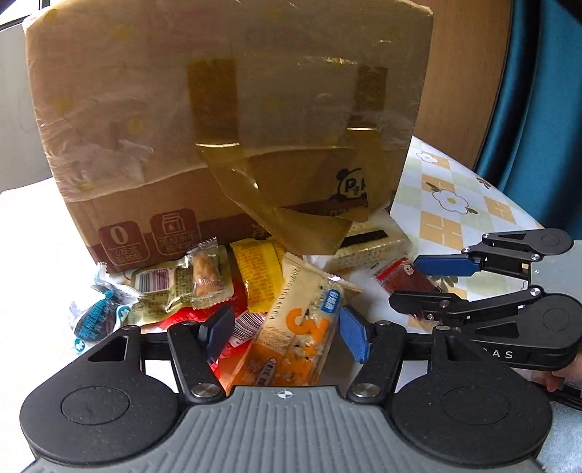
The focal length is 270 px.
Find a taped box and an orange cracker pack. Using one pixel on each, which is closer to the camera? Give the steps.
Taped box: at (226, 120), depth ≈ 14.6 cm
Orange cracker pack: at (291, 338), depth ≈ 12.6 cm
Depths: 12.6 < 14.6
Answer: orange cracker pack
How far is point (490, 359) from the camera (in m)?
0.06
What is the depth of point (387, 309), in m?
0.19
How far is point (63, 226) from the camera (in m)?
0.24
